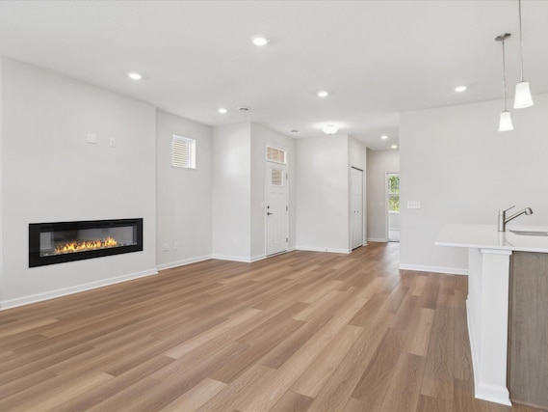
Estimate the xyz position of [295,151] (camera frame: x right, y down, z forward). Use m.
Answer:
(0.54, -1.38, 7.85)

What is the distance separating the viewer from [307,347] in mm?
2523

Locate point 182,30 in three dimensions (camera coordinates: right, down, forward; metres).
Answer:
(-0.84, -1.62, 2.93)

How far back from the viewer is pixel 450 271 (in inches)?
197

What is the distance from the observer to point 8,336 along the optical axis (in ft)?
9.35

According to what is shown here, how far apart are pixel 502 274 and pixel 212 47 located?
3.19 meters

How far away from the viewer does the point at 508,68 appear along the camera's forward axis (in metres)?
3.58

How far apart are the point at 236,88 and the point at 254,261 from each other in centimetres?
327

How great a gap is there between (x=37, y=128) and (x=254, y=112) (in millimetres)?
3098

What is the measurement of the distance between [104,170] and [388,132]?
18.8 feet

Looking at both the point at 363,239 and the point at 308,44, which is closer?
the point at 308,44

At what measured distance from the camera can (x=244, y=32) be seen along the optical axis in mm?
2941

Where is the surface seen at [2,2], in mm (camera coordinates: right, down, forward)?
(-2162, -1621, 2578)

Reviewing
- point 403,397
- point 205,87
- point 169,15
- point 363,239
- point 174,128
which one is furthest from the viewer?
point 363,239

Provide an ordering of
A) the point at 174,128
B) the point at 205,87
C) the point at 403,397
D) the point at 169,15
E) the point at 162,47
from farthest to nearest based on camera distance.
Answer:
the point at 174,128
the point at 205,87
the point at 162,47
the point at 169,15
the point at 403,397

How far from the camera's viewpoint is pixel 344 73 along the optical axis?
12.6 ft

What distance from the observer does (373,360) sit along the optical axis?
2.30 metres

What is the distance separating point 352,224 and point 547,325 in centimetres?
581

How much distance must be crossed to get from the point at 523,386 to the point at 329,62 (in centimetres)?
330

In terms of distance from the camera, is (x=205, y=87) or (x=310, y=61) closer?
(x=310, y=61)

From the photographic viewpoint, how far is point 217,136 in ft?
21.6

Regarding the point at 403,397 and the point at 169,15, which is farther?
the point at 169,15

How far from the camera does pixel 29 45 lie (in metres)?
3.31
